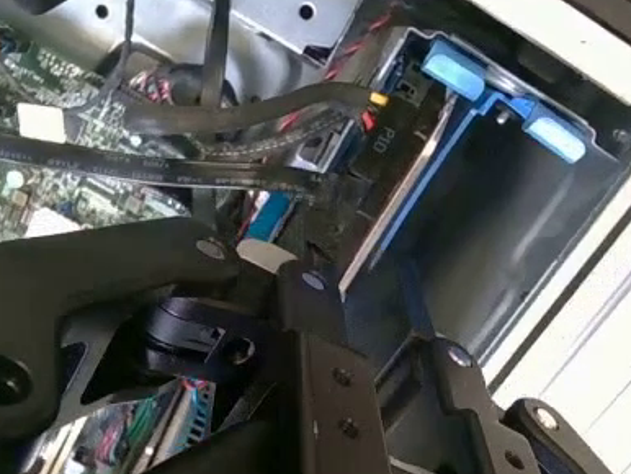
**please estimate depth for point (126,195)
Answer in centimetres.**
32.6 centimetres

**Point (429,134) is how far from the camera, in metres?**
0.181 metres

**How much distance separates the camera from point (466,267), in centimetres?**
24.3 centimetres

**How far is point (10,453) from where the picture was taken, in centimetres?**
6.3 centimetres

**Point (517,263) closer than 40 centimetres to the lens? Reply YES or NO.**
YES

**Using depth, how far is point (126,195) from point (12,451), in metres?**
0.274 metres

